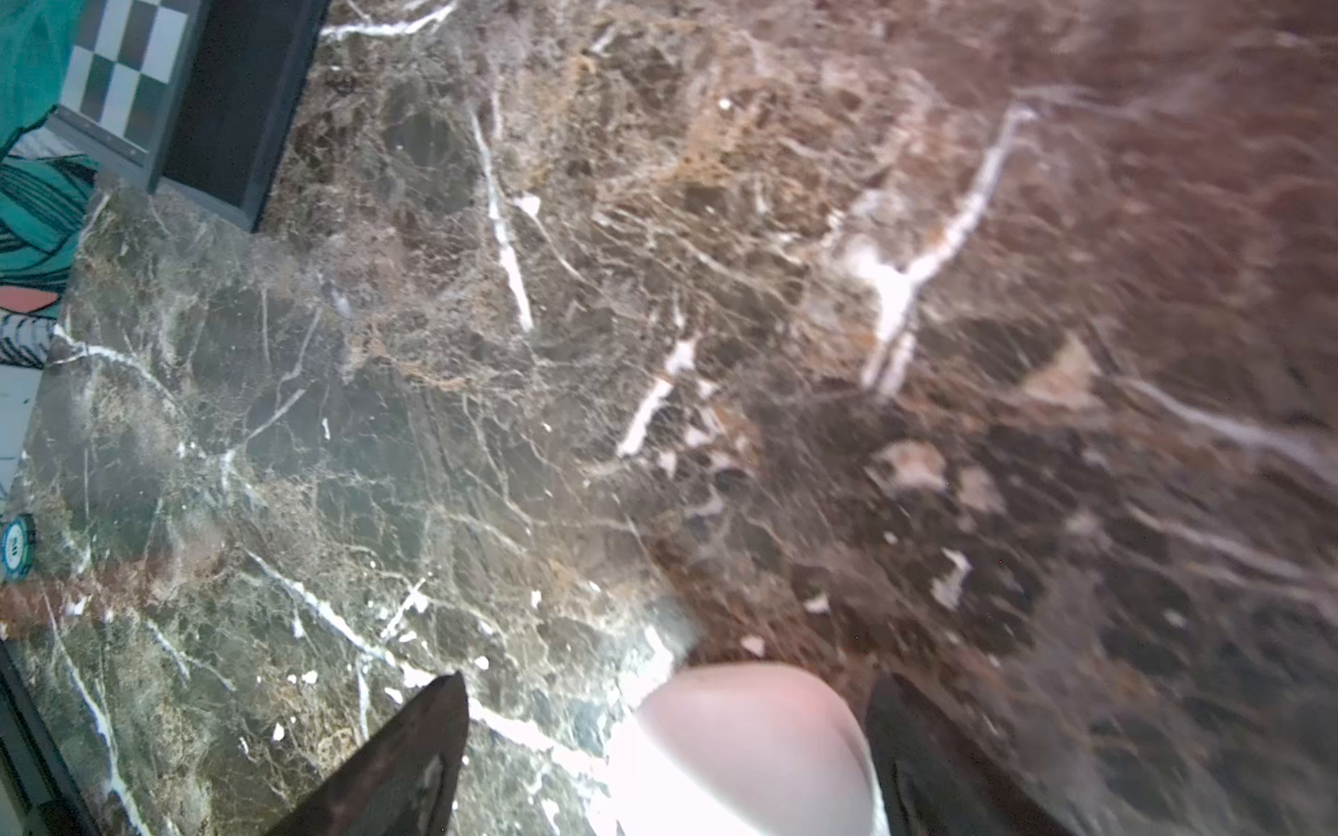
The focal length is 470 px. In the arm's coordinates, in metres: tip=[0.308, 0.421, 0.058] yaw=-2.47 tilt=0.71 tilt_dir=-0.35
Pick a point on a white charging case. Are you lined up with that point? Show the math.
White charging case: pixel (746, 746)
Where the gripper would land if it went straight down: (716, 644)
Error right in the image ≈ 0.014 m
Error up in the image ≈ -0.011 m
Image right, in the arm's axes = (cos(yaw), sin(yaw)) = (cos(-2.47), sin(-2.47)) = (-0.783, -0.622)
Image up, in the arm's axes = (-sin(yaw), cos(yaw)) = (0.622, -0.783)
Move = error right * image right + error up * image up = 0.014 * (-0.783, -0.622) + (-0.011) * (0.622, -0.783) = (-0.018, 0.000) m
Target = tip + move = (0.308, 0.421) + (-0.018, 0.000) = (0.290, 0.421) m
Length of the move = sqrt((-0.018)^2 + 0.000^2) = 0.018 m
Lined up (within 0.02 m)? 0.018 < 0.02, so yes
